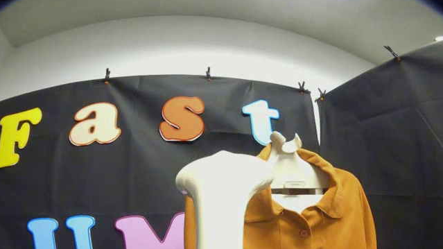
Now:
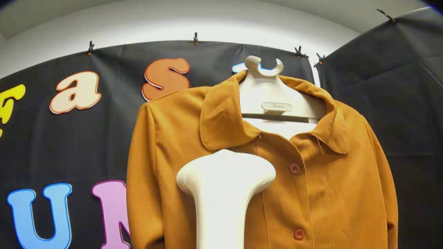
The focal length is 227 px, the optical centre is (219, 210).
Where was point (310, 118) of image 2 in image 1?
[316, 188]
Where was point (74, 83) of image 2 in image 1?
[93, 114]
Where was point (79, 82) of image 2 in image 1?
[98, 114]
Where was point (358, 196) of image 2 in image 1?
[346, 247]
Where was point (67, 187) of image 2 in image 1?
[90, 220]
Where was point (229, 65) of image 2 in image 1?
[240, 104]
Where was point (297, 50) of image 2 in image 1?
[301, 85]
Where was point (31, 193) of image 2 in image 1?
[53, 222]
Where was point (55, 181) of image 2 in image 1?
[78, 213]
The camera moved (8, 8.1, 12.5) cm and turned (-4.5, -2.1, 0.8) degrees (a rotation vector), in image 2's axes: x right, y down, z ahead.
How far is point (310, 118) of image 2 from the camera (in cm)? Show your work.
Match in image 1: (316, 188)
Lens distortion: too large to triangulate
Depth by eye ≈ 32.2 cm
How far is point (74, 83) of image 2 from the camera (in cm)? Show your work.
Match in image 1: (93, 114)
Lens distortion: too large to triangulate
Depth by eye ≈ 66.7 cm
